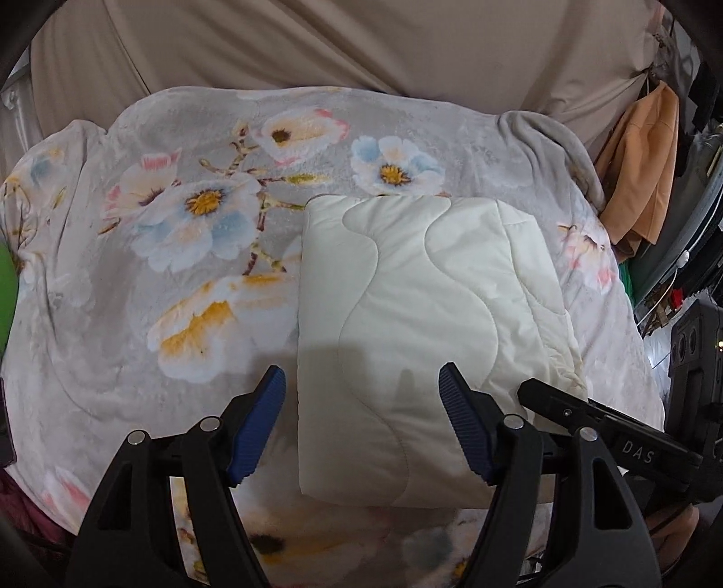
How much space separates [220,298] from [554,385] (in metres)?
0.349

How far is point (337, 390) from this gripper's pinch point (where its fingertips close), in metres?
0.065

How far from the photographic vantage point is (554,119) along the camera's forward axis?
0.482 metres

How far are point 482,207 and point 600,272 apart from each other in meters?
0.445

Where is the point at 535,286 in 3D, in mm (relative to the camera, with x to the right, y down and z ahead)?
(145, -7, 201)

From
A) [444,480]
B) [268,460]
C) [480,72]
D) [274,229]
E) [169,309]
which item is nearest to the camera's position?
[444,480]

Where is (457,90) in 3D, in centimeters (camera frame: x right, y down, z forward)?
(24.3, -51.4, 53.8)

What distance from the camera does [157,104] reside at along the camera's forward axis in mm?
414

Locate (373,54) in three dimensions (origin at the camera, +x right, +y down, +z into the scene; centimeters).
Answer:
(2.6, -52.4, 44.7)

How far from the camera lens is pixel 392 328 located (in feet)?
0.642

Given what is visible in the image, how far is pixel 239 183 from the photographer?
1.372 ft

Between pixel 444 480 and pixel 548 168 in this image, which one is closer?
pixel 444 480

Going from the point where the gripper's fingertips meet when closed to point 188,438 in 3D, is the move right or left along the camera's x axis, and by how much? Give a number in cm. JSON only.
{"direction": "left", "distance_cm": 5.1}

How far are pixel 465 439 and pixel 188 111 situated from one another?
0.732 metres

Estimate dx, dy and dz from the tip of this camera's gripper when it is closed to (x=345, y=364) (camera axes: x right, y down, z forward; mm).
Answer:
(-11, 13, 60)

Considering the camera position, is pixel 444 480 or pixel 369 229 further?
pixel 369 229

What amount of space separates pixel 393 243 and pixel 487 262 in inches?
3.12

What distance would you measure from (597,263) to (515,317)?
48.5 centimetres

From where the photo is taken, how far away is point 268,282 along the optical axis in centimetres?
33.4

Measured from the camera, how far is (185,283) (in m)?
0.316

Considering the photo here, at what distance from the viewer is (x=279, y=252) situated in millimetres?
359

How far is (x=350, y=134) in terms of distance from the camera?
1.580 feet

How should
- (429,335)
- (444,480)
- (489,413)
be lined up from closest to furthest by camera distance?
1. (489,413)
2. (444,480)
3. (429,335)

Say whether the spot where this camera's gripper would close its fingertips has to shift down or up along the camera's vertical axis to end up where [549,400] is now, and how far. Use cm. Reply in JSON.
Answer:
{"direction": "down", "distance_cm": 3.0}

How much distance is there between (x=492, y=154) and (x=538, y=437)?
626 millimetres

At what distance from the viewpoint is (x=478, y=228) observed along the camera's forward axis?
8.89 inches
